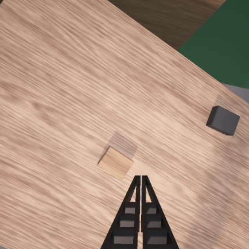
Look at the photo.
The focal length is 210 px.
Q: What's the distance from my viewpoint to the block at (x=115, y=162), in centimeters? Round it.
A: Approximately 32 cm.
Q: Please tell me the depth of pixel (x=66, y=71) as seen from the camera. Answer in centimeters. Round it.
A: I'd say 34 cm.
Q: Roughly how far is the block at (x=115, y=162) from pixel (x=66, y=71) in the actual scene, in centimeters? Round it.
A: The distance is about 16 cm.
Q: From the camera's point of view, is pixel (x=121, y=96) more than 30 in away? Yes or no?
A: no
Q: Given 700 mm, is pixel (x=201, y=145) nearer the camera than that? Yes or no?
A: yes
